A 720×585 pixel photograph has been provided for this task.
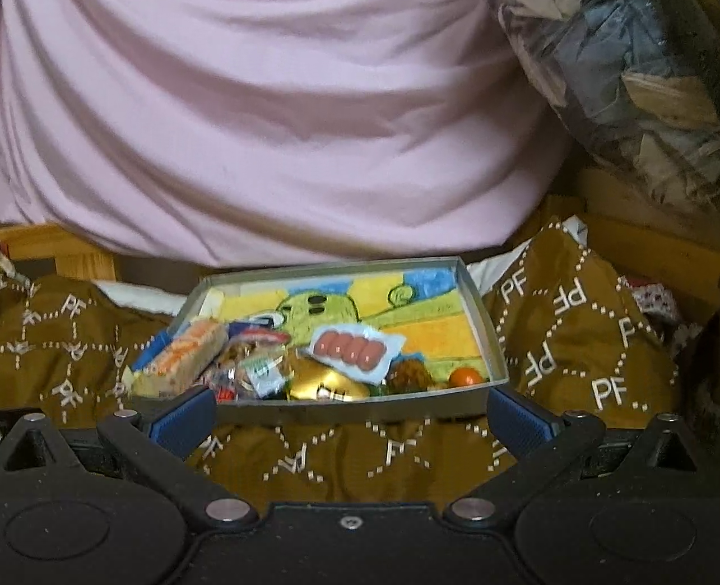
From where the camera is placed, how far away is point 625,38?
277mm

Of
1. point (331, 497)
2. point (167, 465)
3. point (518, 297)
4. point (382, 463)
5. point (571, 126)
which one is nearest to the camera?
point (167, 465)

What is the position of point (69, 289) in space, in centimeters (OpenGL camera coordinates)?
(-39.8, 0.3, -47.6)

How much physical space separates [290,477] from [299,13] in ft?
1.93

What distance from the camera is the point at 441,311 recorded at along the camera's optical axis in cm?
48.7

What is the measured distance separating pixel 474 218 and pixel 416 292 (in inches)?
5.54

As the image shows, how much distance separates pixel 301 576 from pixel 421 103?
58.8cm

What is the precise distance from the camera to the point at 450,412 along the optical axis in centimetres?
33.9

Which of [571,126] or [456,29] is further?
[456,29]

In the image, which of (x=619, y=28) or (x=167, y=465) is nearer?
(x=167, y=465)

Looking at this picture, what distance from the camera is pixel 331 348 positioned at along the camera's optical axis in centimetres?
37.7

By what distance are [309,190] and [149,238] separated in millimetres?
234

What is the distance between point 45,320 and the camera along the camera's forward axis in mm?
429

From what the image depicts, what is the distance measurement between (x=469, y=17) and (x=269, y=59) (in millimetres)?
318

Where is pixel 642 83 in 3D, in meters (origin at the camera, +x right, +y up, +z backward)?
(0.257, 0.188, -0.281)

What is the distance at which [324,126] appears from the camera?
1.790 ft

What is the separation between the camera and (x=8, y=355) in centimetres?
34.8

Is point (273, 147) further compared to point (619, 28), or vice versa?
point (273, 147)

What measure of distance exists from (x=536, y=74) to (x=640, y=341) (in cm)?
34.7

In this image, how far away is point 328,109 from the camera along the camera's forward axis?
0.53 metres

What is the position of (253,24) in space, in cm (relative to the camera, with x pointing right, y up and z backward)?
(-15.5, 39.4, -51.0)

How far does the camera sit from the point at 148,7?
46.3 centimetres

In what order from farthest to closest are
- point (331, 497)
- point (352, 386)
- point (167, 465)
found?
point (352, 386) > point (331, 497) > point (167, 465)
